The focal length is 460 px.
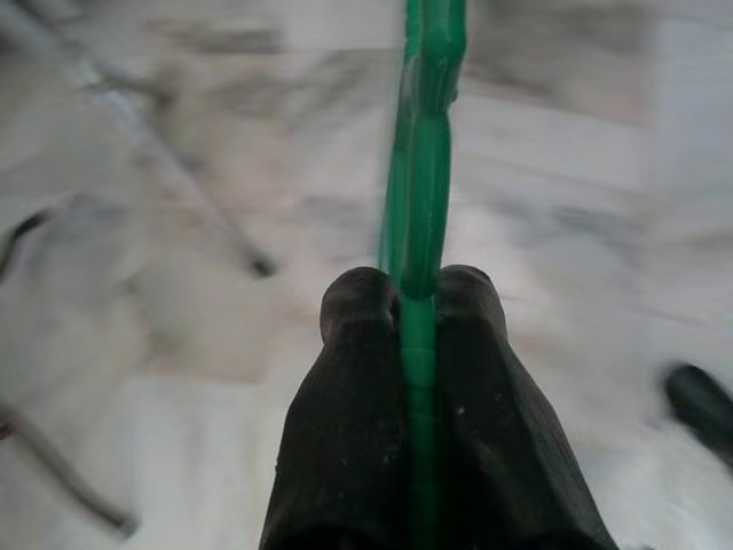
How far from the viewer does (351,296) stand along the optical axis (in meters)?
0.083

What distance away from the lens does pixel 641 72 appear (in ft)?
2.589

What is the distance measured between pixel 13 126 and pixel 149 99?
32.8 centimetres

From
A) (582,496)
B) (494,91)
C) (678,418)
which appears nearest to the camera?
(582,496)

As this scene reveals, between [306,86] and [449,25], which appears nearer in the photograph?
[449,25]

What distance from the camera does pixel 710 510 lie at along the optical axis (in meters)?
0.549

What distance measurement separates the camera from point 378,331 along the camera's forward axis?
0.073 m

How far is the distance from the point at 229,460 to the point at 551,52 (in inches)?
34.76

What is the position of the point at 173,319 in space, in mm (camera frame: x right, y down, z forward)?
(-336, 67, 786)

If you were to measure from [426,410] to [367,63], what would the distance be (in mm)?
888

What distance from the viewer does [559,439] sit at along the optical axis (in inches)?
2.44

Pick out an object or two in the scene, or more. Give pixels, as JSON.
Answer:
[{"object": "green hanger", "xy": [423, 172]}]

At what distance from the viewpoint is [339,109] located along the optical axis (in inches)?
32.62

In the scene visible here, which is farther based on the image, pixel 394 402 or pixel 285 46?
pixel 285 46

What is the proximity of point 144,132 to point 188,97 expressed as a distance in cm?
36.8

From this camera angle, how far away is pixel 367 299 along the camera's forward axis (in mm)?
81

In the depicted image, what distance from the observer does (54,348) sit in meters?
0.811

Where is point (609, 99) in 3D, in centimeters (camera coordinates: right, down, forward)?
(41.6, -31.3, 78.6)
